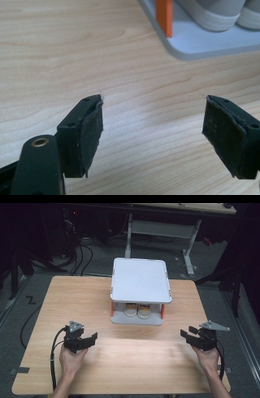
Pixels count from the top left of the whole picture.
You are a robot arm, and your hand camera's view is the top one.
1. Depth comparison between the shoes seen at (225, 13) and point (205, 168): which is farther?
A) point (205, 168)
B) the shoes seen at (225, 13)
B
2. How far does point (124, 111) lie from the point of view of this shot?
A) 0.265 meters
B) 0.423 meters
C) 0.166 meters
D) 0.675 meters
C
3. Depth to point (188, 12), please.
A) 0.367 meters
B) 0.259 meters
B
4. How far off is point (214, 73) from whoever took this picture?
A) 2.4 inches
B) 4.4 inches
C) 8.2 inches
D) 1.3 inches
C
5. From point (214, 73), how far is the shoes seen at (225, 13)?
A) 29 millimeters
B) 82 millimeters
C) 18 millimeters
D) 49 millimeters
B
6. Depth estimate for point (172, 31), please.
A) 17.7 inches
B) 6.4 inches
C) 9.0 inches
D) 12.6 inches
C
